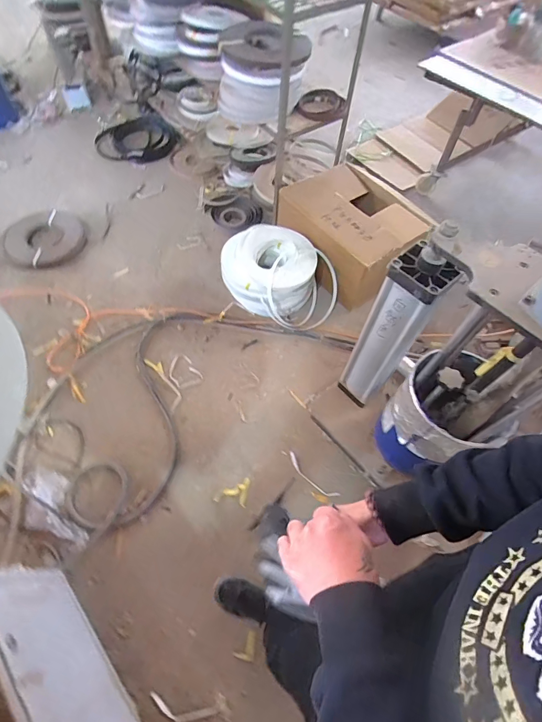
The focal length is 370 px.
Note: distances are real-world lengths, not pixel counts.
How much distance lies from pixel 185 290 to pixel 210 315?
0.673ft

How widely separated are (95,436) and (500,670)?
1.498m

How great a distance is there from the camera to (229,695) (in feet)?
3.587

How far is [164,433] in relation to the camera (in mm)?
1483

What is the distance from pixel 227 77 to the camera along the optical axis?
1528 mm

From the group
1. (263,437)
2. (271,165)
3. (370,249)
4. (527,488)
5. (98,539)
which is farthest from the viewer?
(271,165)

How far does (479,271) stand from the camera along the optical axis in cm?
79.1

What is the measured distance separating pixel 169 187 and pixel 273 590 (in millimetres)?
2304

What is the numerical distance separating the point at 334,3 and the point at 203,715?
2302 mm

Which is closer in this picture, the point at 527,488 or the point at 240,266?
the point at 527,488

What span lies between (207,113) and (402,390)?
1.960 metres

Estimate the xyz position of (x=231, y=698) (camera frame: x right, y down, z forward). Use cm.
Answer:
(-11.7, 100.1, 109.1)

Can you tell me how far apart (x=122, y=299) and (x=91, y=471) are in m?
0.830

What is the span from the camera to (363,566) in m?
0.370

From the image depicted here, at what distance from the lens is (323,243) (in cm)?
172.3

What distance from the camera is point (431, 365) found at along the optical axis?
105.3 cm

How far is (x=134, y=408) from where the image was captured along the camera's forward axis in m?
1.532

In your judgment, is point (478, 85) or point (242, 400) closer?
point (242, 400)

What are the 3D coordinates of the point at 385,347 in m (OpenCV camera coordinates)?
(0.357, -0.042, 1.151)

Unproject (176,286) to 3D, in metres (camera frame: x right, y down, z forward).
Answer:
(-0.475, -0.372, 1.846)

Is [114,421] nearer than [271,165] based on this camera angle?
Yes

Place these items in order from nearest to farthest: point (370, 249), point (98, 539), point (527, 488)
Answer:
point (527, 488) → point (98, 539) → point (370, 249)

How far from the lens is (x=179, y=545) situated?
1.276 metres
